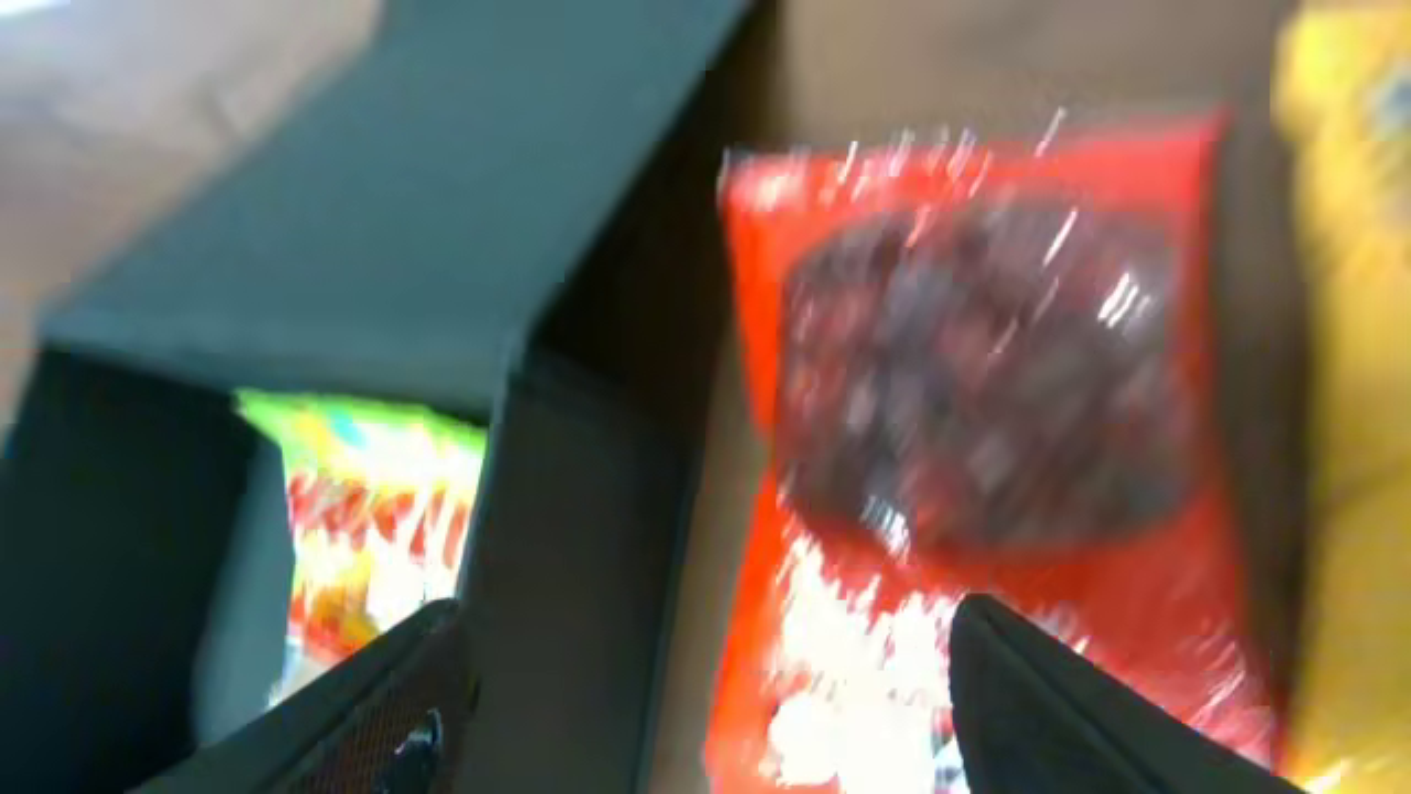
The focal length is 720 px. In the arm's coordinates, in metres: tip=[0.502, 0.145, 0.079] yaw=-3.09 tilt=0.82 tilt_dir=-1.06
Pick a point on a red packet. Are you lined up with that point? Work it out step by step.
Red packet: pixel (993, 398)
Spot straight below the gripper: (827, 637)
Offset right in the image ≈ 0.037 m
Offset up in the image ≈ 0.047 m
Image right, in the arm's axes = (cos(yaw), sin(yaw)) = (cos(-3.09), sin(-3.09)) = (-0.999, -0.052)
Image up, in the arm's axes = (-sin(yaw), cos(yaw)) = (0.052, -0.999)
Move = offset right * image right + offset up * image up = 0.037 * (-0.999, -0.052) + 0.047 * (0.052, -0.999) = (-0.035, -0.049) m
New position = tip + move = (0.502, 0.145) + (-0.035, -0.049) = (0.467, 0.096) m
Length of the move = sqrt((-0.035)^2 + (-0.049)^2) = 0.060 m
Lined up (within 0.02 m)? 0.060 >= 0.02, so no
